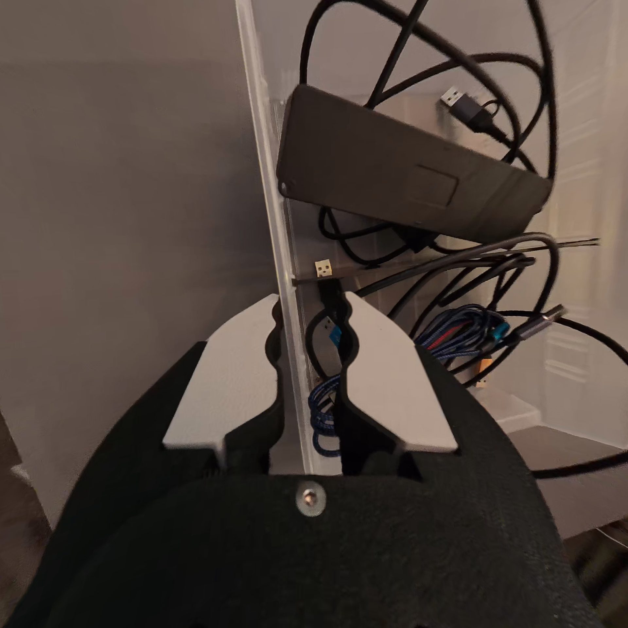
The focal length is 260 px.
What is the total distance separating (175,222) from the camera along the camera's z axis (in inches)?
7.79

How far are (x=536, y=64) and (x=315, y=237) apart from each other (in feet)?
0.60

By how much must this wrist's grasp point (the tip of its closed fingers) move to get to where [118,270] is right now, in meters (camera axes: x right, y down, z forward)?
(-0.145, -0.024, 0.053)

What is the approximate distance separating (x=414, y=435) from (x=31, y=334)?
26.6 centimetres

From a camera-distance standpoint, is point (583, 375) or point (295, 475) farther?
point (583, 375)

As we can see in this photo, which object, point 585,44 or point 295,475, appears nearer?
point 295,475

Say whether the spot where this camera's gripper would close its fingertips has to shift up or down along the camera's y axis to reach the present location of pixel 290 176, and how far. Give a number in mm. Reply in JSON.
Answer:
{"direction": "up", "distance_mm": 59}

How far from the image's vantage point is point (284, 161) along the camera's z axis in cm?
12.5

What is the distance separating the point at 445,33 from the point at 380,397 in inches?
11.41

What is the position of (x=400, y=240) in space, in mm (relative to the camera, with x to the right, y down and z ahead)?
(74, -63, 225)

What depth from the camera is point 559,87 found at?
0.569ft

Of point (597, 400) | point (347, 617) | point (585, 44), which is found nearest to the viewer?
point (347, 617)

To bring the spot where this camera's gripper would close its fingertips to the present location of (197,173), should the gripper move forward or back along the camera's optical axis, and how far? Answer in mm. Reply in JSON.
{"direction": "forward", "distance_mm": 51}

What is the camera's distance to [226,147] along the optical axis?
0.641ft

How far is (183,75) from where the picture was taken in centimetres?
18.4

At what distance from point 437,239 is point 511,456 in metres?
0.21

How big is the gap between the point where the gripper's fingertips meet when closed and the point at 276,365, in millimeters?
81

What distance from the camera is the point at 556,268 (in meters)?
0.16

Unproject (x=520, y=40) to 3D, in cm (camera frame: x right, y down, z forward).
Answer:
(17.0, -22.6, 21.7)

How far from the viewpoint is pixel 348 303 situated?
4.63 inches

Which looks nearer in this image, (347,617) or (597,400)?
(347,617)

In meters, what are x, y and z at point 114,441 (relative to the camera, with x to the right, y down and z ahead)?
(-0.047, 0.030, 0.062)

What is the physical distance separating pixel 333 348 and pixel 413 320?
3.07 inches

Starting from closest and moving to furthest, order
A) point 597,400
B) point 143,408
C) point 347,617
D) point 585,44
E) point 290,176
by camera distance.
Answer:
point 347,617 → point 143,408 → point 290,176 → point 585,44 → point 597,400

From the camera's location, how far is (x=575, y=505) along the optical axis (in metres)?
0.32

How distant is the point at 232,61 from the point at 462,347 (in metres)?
0.27

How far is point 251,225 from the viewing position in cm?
20.7
